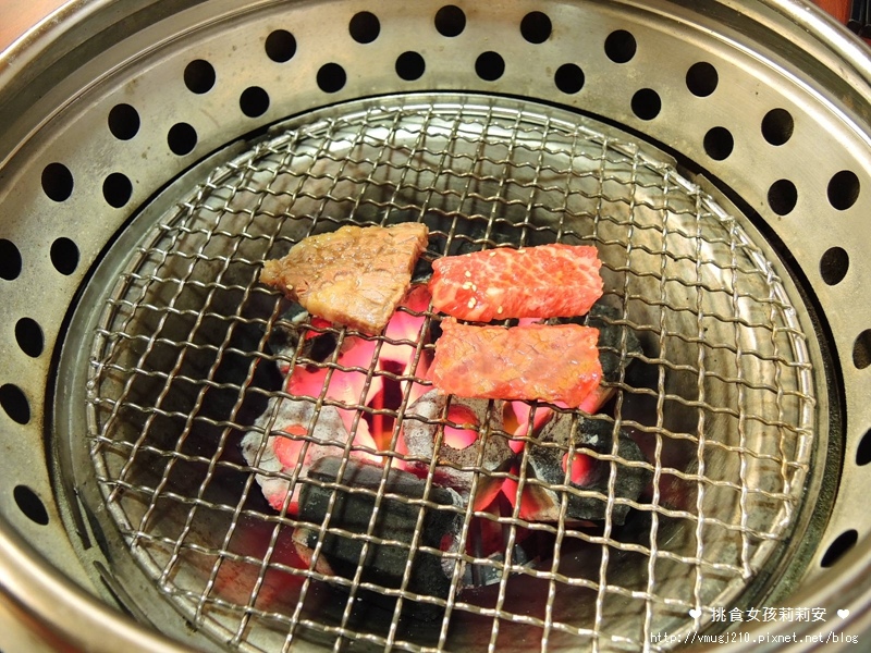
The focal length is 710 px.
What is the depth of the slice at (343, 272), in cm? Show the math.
Edges: (259, 276), (412, 276)
Actual span ~ 6.4 cm
Span in pixels = 412 - 259 = 153 px
Distance from the camera = focal length * actual span / span in pixels = 710 * 6.4 / 153 = 29.7 cm
